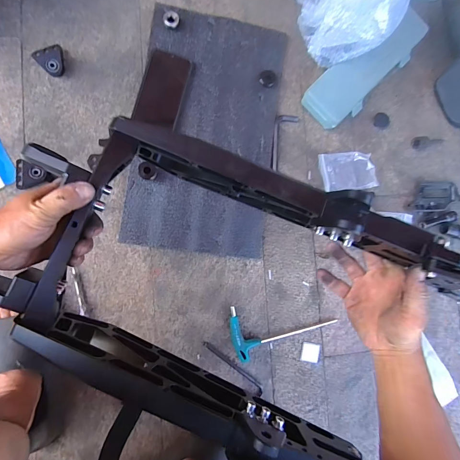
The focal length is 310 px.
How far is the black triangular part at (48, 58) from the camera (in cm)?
52.4
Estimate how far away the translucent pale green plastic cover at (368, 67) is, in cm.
58.7
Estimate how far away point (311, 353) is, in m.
0.57
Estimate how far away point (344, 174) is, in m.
0.59
